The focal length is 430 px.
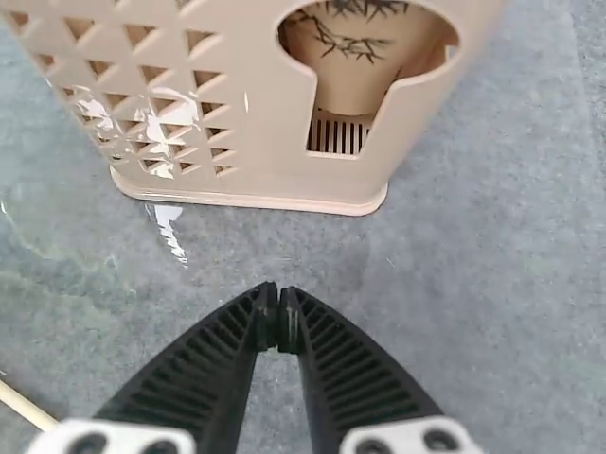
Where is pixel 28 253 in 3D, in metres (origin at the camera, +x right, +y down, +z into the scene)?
(-0.136, 0.012, 0.206)

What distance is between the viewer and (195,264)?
0.698ft

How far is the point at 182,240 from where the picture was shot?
0.216 metres

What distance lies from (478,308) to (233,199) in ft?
0.454

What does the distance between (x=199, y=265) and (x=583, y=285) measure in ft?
0.669

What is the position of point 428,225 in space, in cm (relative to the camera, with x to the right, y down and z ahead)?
(6.4, -0.1, 23.5)

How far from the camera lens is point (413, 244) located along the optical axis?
22.9 cm

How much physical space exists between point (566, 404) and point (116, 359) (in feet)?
0.699

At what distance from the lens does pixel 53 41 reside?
4.74 inches

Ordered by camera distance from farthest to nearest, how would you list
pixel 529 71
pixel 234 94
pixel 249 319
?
pixel 529 71
pixel 234 94
pixel 249 319

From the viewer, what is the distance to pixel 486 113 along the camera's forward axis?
0.268m

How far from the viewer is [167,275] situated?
0.686 ft

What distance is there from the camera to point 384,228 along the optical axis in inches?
9.10

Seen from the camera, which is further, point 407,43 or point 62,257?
point 62,257

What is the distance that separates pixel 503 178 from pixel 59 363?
24.9 cm

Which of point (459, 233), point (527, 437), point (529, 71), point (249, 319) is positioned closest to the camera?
point (249, 319)

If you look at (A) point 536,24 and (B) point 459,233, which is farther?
(A) point 536,24

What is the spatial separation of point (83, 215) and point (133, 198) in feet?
0.081

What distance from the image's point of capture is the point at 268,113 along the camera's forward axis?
14.9 cm

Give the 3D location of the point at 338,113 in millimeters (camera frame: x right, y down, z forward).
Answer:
(10, -43, 161)

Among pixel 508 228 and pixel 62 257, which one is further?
pixel 508 228

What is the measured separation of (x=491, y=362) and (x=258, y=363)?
0.373ft

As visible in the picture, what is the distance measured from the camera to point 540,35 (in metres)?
0.299
